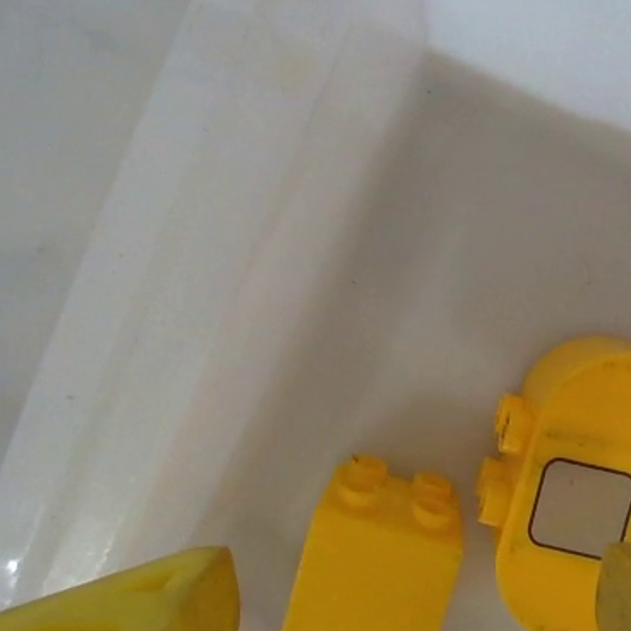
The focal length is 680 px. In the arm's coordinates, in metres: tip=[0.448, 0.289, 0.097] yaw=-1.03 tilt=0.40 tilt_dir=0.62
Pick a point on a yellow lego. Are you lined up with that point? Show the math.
Yellow lego: at (384, 540)
Spot straight below the gripper: (425, 453)
Offset right in the picture ≈ -0.008 m
Offset up in the picture ≈ -0.011 m
Picture right, in the arm's axes = (cos(yaw), sin(yaw)) = (cos(-1.03), sin(-1.03)) = (0.515, -0.857)
Picture up, in the arm's axes = (-sin(yaw), cos(yaw)) = (0.857, 0.515)
Move = offset right × picture right + offset up × picture up = -0.008 × (0.515, -0.857) + (-0.011) × (0.857, 0.515) = (-0.014, 0.001) m
New position = tip + move = (0.448, 0.289) + (-0.014, 0.001) = (0.434, 0.290) m
Distance to move = √((-0.014)² + 0.001²) = 0.014 m
Lined up (within 0.02 m)? 0.014 < 0.02, so yes
